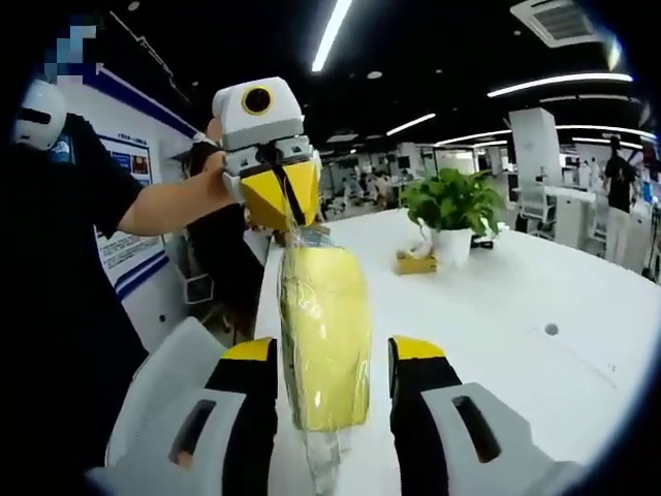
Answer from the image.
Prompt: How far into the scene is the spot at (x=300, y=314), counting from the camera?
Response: 8 centimetres

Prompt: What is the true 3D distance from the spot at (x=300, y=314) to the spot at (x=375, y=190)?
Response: 595 centimetres

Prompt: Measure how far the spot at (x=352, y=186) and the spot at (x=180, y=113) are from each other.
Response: 459 centimetres

